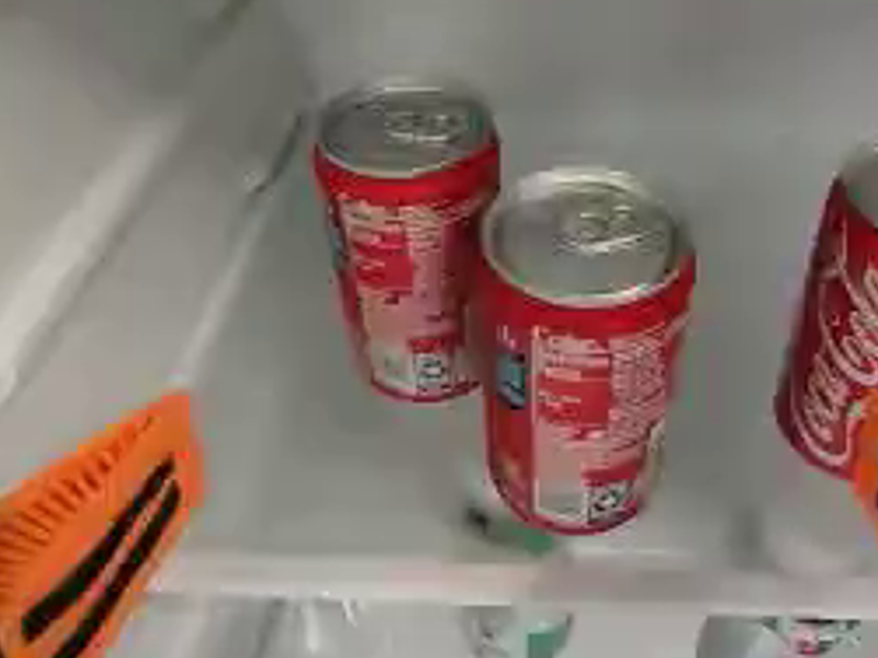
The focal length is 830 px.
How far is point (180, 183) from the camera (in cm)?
31.3
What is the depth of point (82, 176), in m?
0.258
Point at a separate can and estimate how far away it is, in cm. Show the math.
Position in the image: (585, 260)
Edges: (483, 342), (675, 360)
Size in pixels = √((675 − 483)² + (360 − 342)²) = 193 px
Physical size ≈ 5.0 cm
Depth = focal length × physical size ÷ size in pixels = 830 × 5.0 ÷ 193 = 21.5 cm
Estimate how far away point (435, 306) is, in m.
0.272
